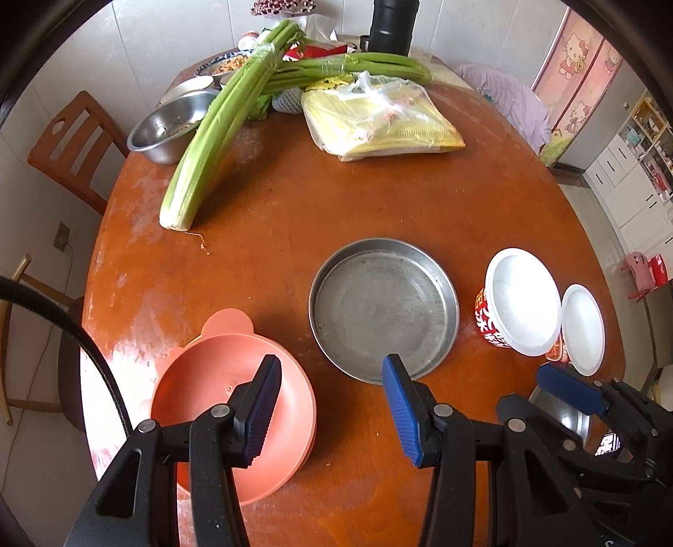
In terms of depth, which comes first from the camera: the spot at [319, 431] or the spot at [465, 176]? Reply in plain English.
The spot at [319, 431] is closest.
Measure the spot at [334, 167] to the spot at [465, 176], straight line. In millimetres, please. Reply in plain English.
I get 193 mm.
Which is closer to the camera if you compare the spot at [281, 177] and the spot at [274, 442]? Reply in plain English.
Pretty sure it's the spot at [274, 442].
How far does the spot at [144, 136] lie from the point of view of this shot? In millimetres, please. Reply in plain English.
That's 274 mm.
Say whether the spot at [276, 189] is located less than 600 mm from the camera that shot this. Return a boolean.
true
